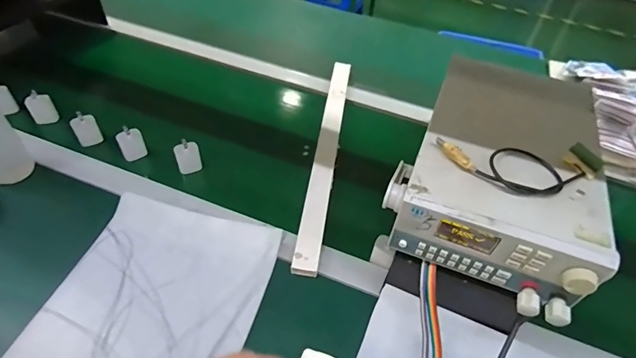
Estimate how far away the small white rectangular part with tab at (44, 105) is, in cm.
75.1
